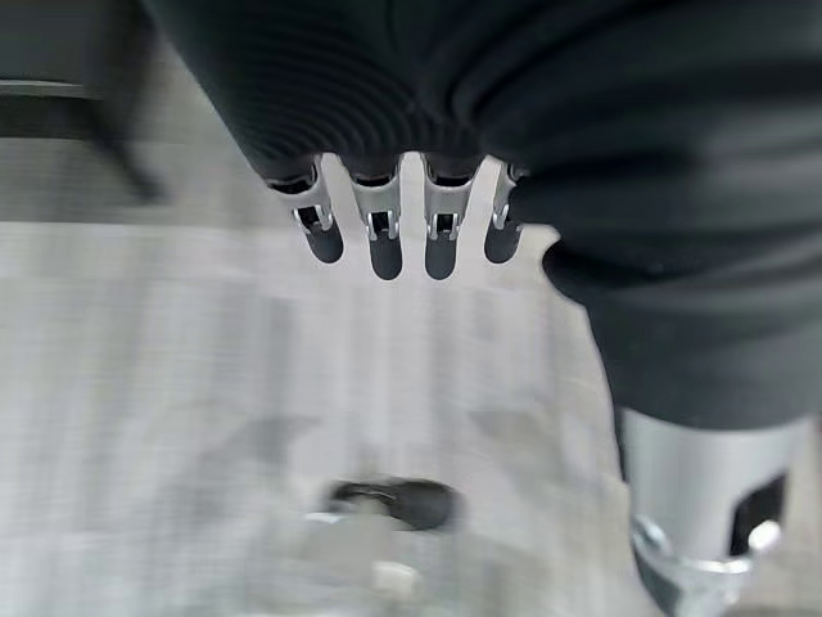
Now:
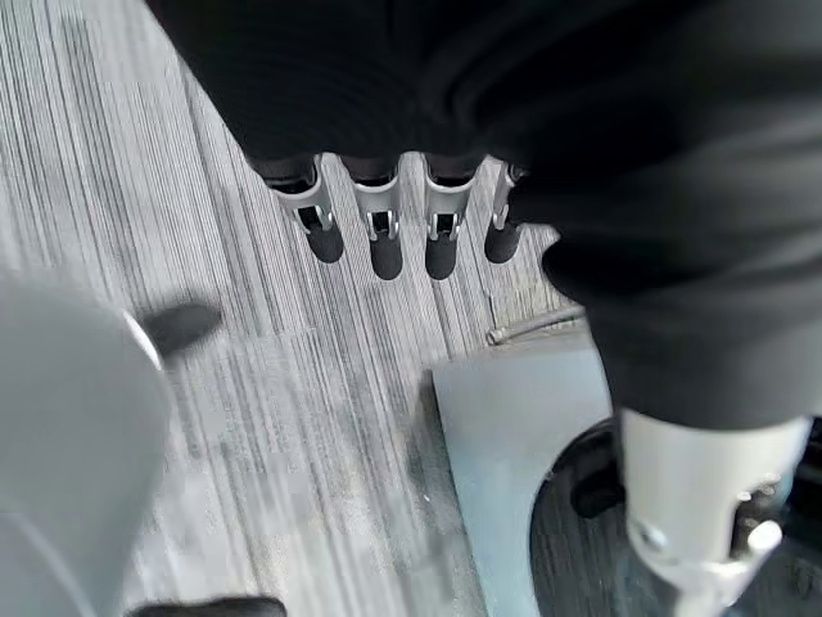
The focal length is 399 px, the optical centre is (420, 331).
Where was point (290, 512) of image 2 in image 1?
out of view
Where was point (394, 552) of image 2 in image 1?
out of view
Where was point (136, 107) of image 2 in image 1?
[288, 363]
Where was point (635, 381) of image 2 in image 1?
on the gripper
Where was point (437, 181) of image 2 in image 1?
on the gripper
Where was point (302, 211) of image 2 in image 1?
on the gripper
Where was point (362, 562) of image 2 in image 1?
out of view
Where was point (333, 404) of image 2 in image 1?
out of view
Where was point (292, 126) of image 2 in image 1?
on the gripper
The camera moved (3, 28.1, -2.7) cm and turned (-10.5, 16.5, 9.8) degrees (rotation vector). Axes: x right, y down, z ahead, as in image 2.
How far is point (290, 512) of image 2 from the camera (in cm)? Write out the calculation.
In image 1: out of view, so can't triangulate
Estimated depth ≈ 54.1 cm
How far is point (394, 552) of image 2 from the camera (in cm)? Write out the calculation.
In image 1: out of view, so can't triangulate
Estimated depth ≈ 59.6 cm
